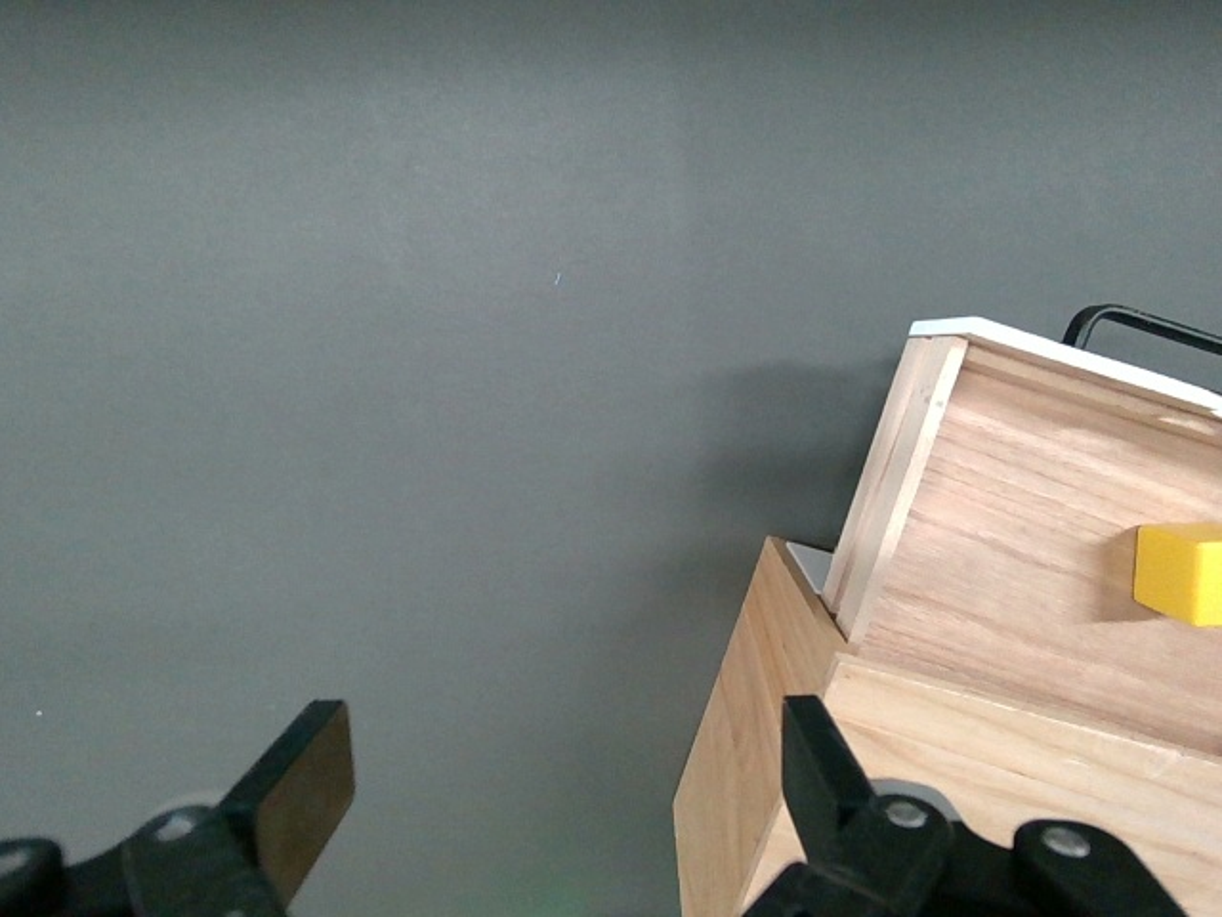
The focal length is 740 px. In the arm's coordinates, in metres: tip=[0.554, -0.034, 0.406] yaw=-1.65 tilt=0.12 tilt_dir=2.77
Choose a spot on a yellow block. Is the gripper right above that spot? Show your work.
Yellow block: at (1177, 577)
Going straight down, the gripper lands at: (621, 440)
Gap right in the picture ≈ 0.321 m
Gap up in the picture ≈ -0.057 m
Picture right, in the arm's axes = (cos(yaw), sin(yaw)) = (cos(-1.65), sin(-1.65)) = (-0.079, -0.997)
Picture up, in the arm's axes = (-sin(yaw), cos(yaw)) = (0.997, -0.079)
Move = gap right * picture right + gap up * picture up = 0.321 * (-0.079, -0.997) + (-0.057) * (0.997, -0.079) = (-0.082, -0.316) m
Target = tip + move = (0.554, -0.034) + (-0.082, -0.316) = (0.472, -0.350) m
Length of the move = sqrt((-0.082)^2 + (-0.316)^2) = 0.326 m
Lined up (within 0.02 m)? 0.326 >= 0.02, so no
